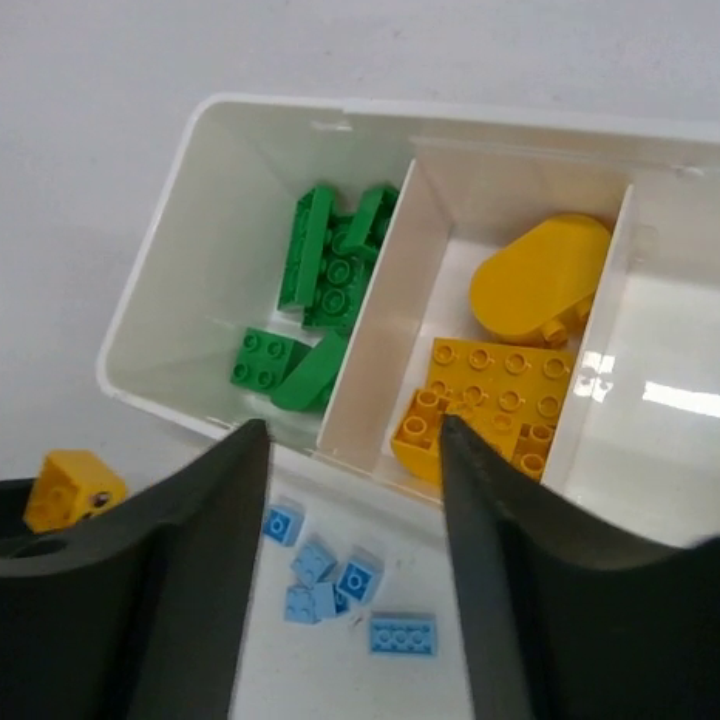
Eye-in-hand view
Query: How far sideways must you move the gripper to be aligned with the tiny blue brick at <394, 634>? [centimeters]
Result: 1.4 centimeters to the right
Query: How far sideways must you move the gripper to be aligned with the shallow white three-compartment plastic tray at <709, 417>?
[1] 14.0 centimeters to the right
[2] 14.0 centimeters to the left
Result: 1
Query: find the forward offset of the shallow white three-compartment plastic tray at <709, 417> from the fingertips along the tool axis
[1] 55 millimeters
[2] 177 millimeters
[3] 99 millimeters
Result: 1
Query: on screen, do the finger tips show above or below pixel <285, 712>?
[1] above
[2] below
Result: 1
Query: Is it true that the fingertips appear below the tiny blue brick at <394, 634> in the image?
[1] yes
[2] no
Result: 2
